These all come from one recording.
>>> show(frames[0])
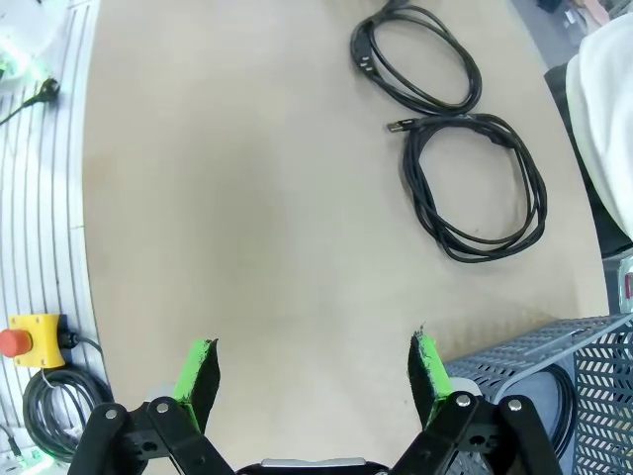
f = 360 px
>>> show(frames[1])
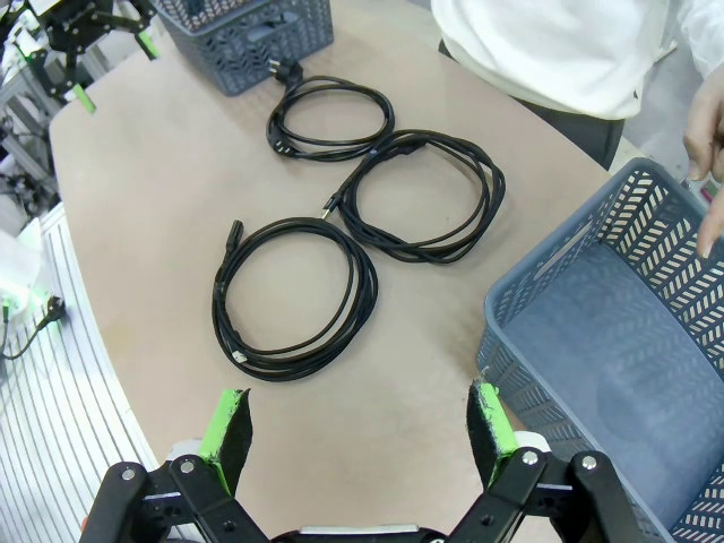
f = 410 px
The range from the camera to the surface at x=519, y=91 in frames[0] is 39.0 cm.
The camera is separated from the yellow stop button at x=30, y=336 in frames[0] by 35.3 cm.
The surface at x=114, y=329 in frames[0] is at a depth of 29.6 cm.
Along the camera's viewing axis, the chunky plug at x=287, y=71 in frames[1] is 52.3 cm out.
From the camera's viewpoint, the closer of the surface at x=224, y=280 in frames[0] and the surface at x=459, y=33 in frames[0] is the surface at x=224, y=280 in frames[0].
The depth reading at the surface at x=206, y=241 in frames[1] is 44.8 cm.
